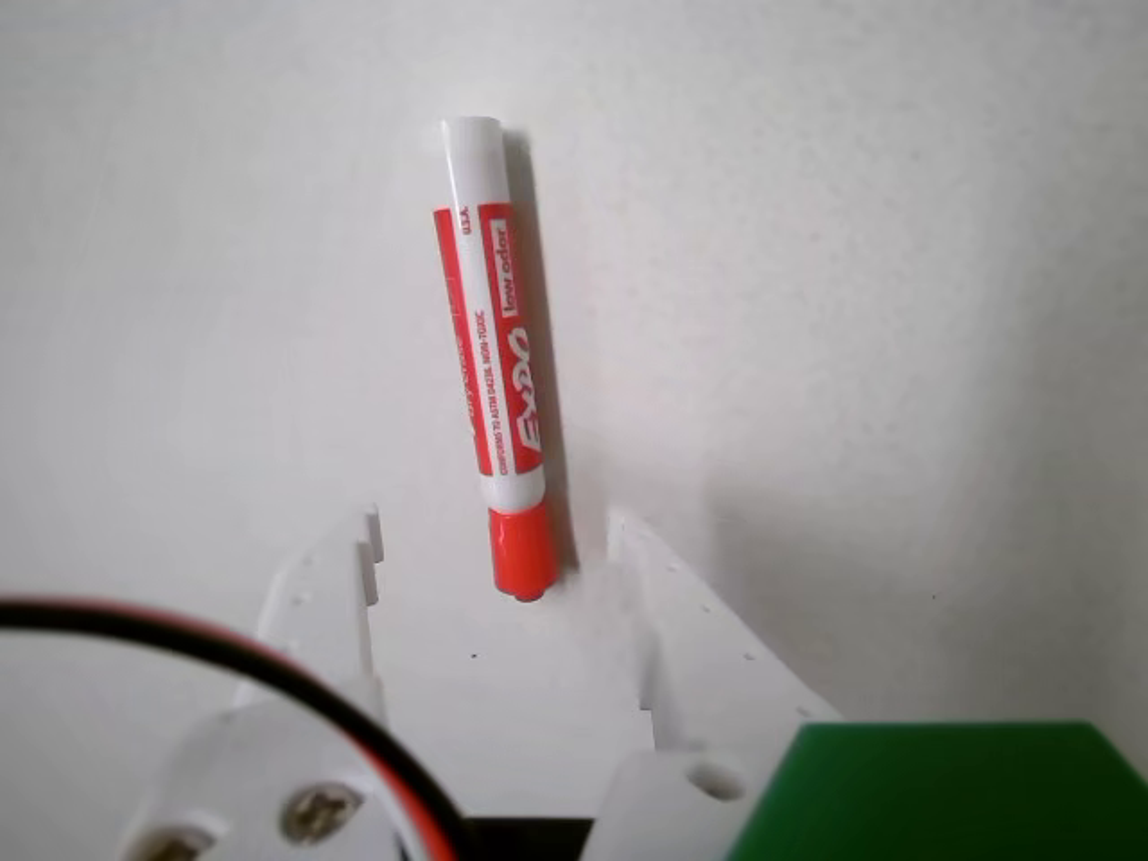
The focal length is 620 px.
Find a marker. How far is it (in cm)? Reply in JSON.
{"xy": [476, 223], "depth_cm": 13.6}
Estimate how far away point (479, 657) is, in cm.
19.8
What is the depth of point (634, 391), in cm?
15.7
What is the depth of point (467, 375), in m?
0.149
